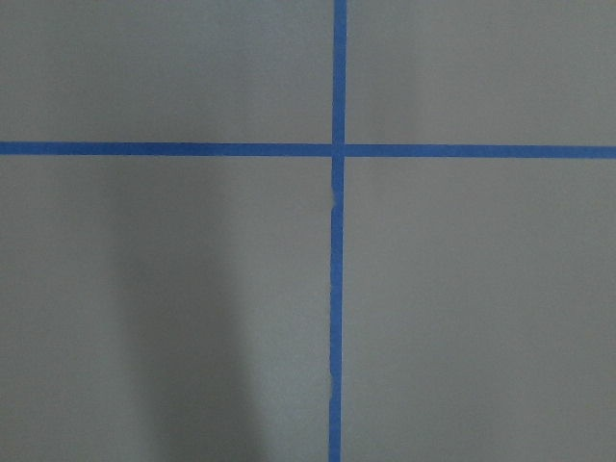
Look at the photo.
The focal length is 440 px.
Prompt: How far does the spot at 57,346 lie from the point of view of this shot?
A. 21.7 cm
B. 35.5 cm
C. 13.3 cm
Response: B

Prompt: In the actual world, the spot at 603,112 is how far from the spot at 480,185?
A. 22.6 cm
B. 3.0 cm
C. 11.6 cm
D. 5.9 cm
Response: C

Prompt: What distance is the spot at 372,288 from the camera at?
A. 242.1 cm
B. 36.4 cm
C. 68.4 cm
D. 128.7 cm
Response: B

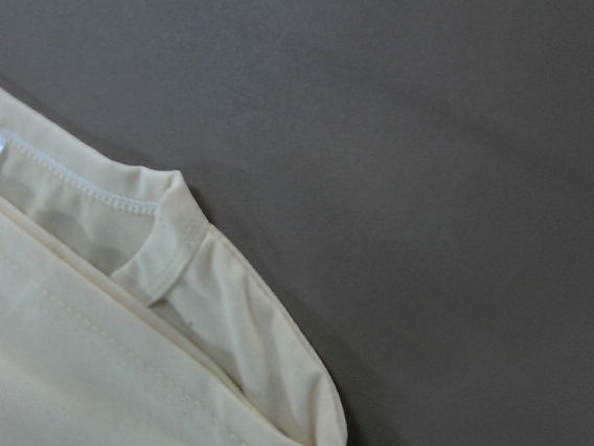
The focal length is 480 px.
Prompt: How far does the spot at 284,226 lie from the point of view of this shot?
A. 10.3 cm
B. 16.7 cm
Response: B

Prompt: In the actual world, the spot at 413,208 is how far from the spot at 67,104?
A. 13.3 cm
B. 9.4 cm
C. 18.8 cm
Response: A

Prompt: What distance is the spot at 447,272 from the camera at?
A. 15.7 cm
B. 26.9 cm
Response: A

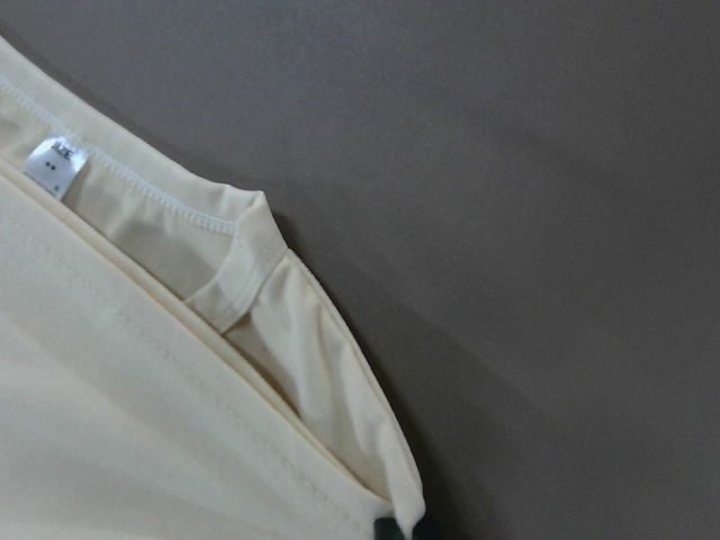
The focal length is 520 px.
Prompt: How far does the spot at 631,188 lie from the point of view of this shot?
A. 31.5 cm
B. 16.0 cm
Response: B

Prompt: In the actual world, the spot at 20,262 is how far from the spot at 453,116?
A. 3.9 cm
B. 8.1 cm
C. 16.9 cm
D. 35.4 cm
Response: C

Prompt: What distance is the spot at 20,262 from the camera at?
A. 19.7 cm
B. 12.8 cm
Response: A

